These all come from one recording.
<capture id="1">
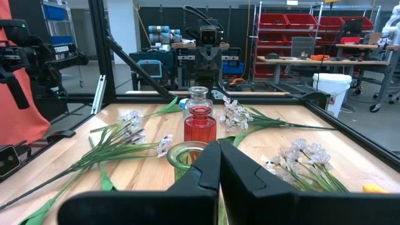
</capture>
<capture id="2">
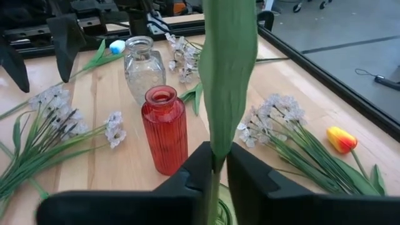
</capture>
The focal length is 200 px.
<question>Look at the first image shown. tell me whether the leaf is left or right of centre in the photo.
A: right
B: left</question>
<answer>B</answer>
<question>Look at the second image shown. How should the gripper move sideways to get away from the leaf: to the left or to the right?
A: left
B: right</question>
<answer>A</answer>
